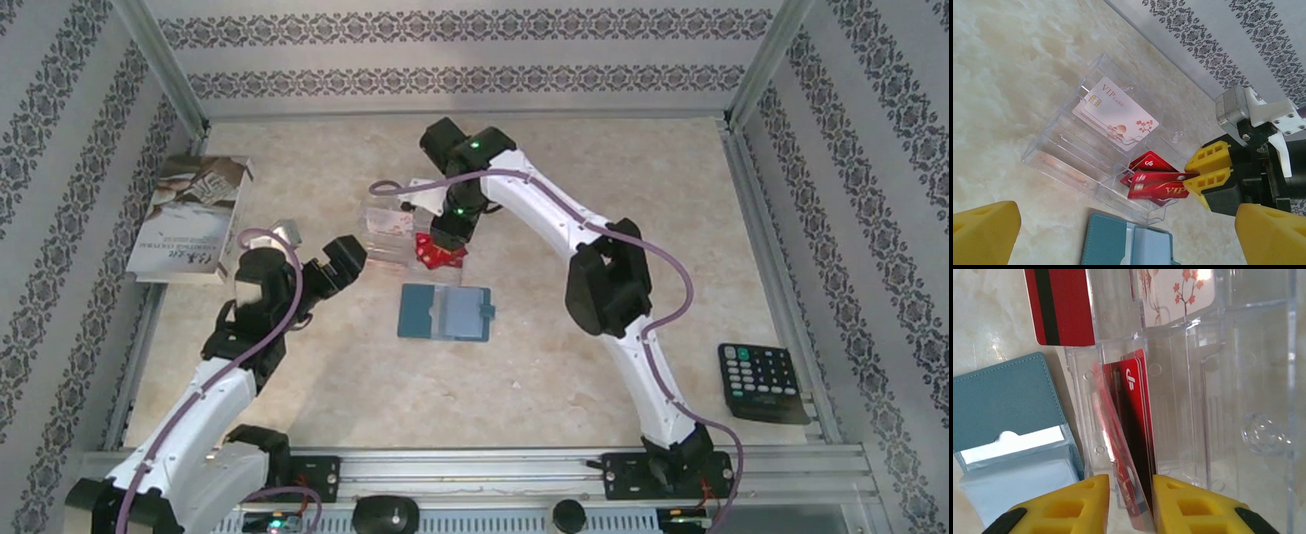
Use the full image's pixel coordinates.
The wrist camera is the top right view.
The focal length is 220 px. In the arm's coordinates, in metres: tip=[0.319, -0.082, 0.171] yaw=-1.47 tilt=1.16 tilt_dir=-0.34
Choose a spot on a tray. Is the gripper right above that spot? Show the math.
Tray: pixel (1048, 150)
Going straight down, the gripper lands at: (1002, 235)
Error right in the picture ≈ 0.023 m
Error up in the picture ≈ 0.091 m
Picture right, in the arm's axes = (cos(yaw), sin(yaw)) = (cos(-1.47), sin(-1.47)) = (0.101, -0.995)
Picture up, in the arm's axes = (-sin(yaw), cos(yaw)) = (0.995, 0.101)
Move = error right × picture right + error up × picture up = 0.023 × (0.101, -0.995) + 0.091 × (0.995, 0.101) = (0.093, -0.014) m
Goal = tip + move = (0.319, -0.082) + (0.093, -0.014) = (0.412, -0.096) m
Length of the move = √(0.093² + (-0.014)²) = 0.094 m
Lined up (within 0.02 m)? 0.094 ≥ 0.02, so no
